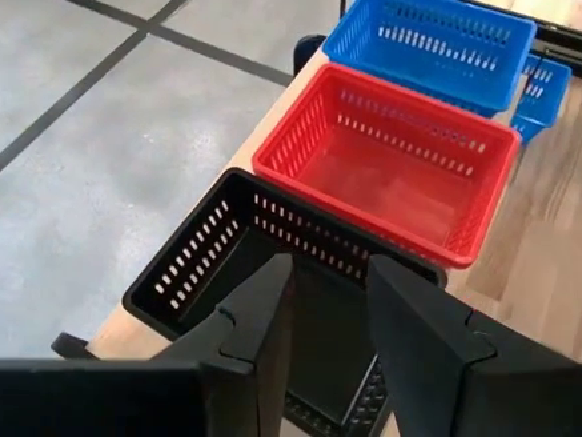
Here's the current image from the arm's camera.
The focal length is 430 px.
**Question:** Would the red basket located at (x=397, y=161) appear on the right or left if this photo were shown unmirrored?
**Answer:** right

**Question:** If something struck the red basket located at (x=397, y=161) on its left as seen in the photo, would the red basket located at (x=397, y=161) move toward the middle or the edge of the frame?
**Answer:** the edge

